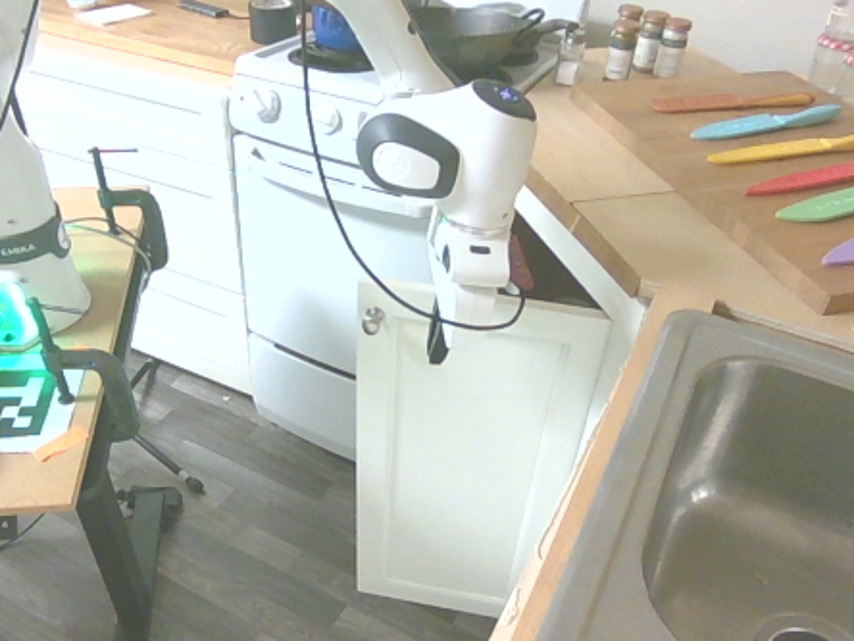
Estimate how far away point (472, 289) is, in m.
0.78
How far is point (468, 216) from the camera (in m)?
0.78
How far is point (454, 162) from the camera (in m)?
0.74
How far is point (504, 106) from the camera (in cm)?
71.5
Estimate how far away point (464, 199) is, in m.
0.77
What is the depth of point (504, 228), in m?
0.80
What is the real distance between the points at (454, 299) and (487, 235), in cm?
7.6
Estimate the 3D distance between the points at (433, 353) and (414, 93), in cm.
31.5
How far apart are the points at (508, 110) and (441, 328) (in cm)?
27.9
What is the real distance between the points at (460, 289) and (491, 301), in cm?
3.5
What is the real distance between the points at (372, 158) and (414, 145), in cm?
4.9
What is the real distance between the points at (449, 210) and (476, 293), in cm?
9.1
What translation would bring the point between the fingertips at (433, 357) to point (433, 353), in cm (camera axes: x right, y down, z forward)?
-0.1, -0.5, -2.0
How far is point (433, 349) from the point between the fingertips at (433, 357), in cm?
2.8
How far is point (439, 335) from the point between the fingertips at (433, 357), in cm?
5.3
